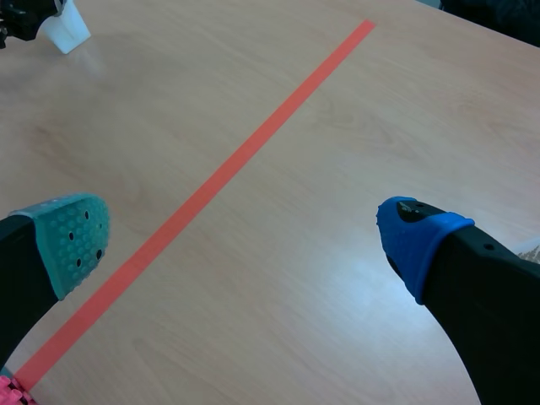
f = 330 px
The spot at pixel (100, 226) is 21.8 cm above the table.
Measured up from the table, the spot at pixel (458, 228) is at 24.1 cm.
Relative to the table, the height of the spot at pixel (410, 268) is 22.3 cm.
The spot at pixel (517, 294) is 25.4 cm above the table.
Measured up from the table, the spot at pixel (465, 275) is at 24.2 cm.
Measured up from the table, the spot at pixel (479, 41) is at 0.0 cm.
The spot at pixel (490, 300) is 24.6 cm above the table.
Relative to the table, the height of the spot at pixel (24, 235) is 24.2 cm.
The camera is 31.5 cm above the table.
